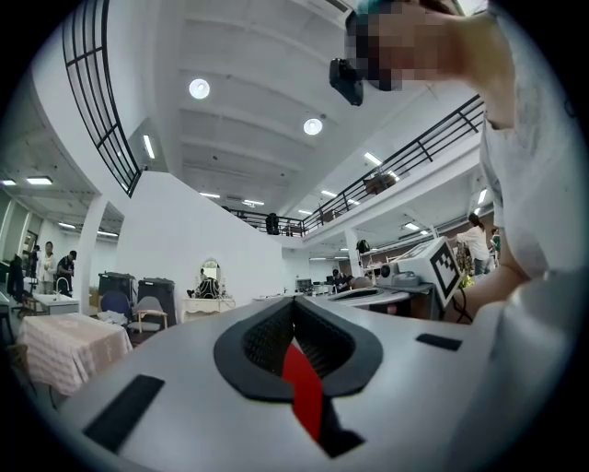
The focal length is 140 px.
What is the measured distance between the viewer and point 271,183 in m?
5.652

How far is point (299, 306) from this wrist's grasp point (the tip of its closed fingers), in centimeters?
1.6

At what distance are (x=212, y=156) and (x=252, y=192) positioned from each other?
7.717 feet

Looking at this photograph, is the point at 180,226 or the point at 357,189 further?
the point at 357,189

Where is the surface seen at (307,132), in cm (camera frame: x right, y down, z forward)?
(36.9, -262.8, 309.3)

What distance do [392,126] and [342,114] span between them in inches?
58.31

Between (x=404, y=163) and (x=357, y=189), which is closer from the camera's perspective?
(x=404, y=163)

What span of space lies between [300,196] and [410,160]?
4.222 meters

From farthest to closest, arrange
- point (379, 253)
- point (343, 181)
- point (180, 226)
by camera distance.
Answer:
1. point (343, 181)
2. point (379, 253)
3. point (180, 226)

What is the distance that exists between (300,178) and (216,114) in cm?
367.1

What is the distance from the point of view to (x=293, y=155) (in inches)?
175.60

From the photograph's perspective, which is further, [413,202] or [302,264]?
[302,264]

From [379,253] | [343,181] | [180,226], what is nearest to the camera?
[180,226]

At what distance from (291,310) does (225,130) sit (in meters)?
4.878

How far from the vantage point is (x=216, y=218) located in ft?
9.220

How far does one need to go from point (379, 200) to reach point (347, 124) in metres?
2.500

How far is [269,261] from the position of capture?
3.206m

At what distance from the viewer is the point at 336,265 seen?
6.364 metres

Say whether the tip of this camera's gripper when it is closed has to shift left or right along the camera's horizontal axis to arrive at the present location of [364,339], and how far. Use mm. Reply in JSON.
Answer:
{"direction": "right", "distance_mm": 25}

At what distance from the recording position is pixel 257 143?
3881 millimetres

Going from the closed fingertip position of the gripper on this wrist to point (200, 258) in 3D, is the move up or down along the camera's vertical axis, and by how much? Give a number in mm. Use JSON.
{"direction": "down", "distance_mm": 417}

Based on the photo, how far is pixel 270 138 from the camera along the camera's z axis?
379.0 cm

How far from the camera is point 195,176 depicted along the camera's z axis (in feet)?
15.109

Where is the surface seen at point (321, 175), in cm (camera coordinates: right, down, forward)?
(104.9, -219.4, 489.6)

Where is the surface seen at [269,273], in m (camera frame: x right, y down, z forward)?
(-0.560, 0.898, 3.100)

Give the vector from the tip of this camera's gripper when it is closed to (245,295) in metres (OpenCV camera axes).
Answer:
(-0.981, 1.181, 2.474)

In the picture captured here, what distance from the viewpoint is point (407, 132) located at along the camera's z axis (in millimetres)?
2776
